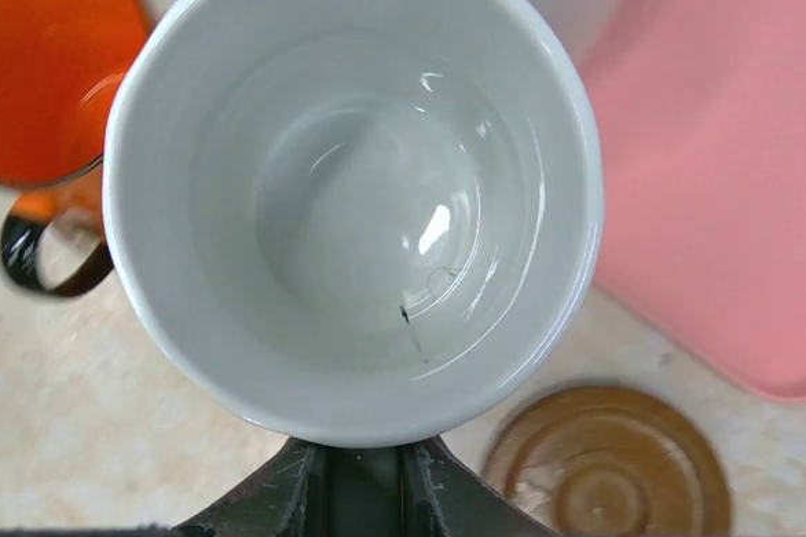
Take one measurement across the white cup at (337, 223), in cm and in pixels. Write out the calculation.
Physical size ≈ 8.4 cm
Endpoints: (106, 223), (601, 223)
Apparent size = 601 − 106 = 495 px
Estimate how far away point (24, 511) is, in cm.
28.4
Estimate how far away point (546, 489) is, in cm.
26.4
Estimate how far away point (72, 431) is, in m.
0.285
